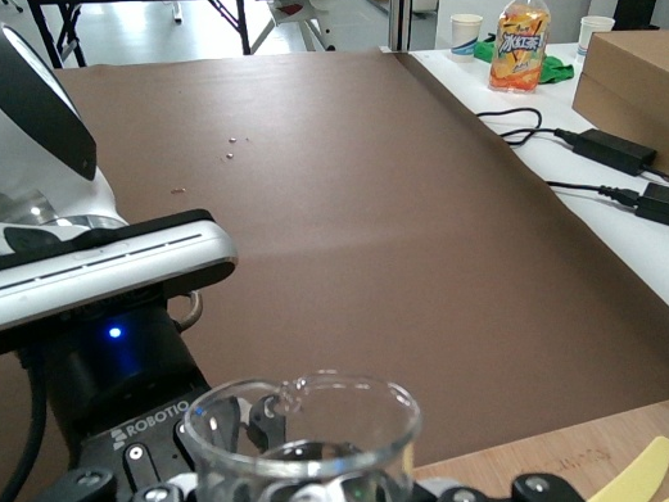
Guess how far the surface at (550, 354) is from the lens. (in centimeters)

43 centimeters.

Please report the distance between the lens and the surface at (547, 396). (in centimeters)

40 centimeters.

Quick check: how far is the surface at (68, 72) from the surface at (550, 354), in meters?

1.12 meters.

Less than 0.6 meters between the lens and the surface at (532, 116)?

No.

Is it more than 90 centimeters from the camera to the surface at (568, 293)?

No.

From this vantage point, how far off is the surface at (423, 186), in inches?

27 inches.

